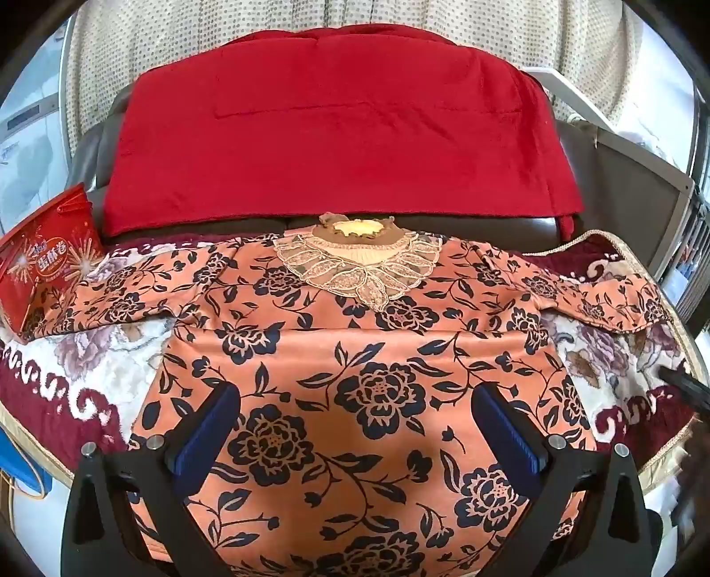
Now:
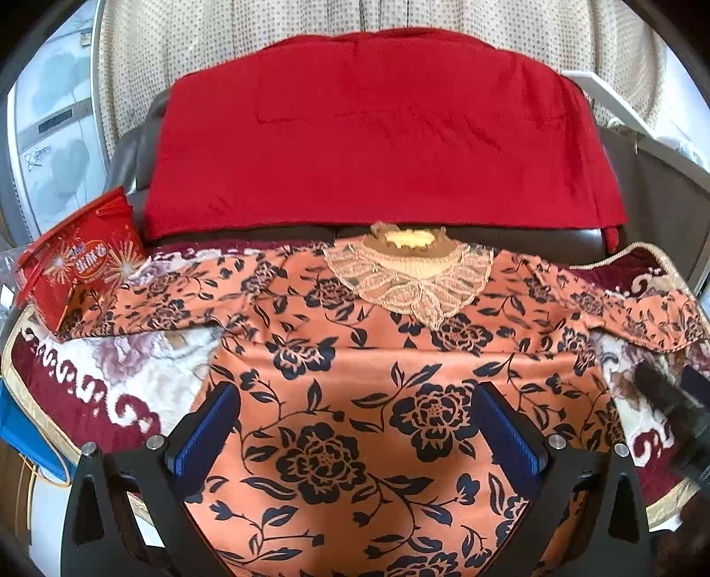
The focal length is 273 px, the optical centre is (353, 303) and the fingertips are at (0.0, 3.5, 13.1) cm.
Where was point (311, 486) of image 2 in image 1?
[262, 468]
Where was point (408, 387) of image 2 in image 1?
[352, 366]
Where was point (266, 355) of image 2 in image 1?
[216, 341]
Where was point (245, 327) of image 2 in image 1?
[196, 316]
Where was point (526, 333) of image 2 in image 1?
[474, 313]
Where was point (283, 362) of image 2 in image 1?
[231, 347]
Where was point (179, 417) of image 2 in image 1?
[136, 409]
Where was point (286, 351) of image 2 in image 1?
[234, 336]
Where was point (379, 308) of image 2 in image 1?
[325, 293]
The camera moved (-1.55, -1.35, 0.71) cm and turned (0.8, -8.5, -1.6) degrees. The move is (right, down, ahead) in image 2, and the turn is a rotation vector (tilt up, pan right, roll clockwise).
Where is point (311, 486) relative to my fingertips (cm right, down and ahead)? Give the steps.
Same point in image 1: (262, 468)
Lens distortion: too large to triangulate
Estimated depth ≈ 17.8 cm
Right of the camera ≈ -3.3 cm
Down from the camera ≈ 14.4 cm
Offset = (right, down, depth) − fingertips = (-3.3, 14.4, 17.8) − (0.0, 3.5, 13.1) = (-3.3, 10.9, 4.7) cm
Between the fingers? no
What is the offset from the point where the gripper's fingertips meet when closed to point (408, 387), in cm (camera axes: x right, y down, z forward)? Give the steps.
Same point in image 1: (352, 366)
Lens distortion: too large to triangulate
Estimated depth ≈ 23.2 cm
Right of the camera ≈ 4.9 cm
Down from the camera ≈ 7.5 cm
Offset = (right, down, depth) − fingertips = (4.9, 7.5, 23.2) − (0.0, 3.5, 13.1) = (4.9, 4.0, 10.1) cm
Between the fingers? no
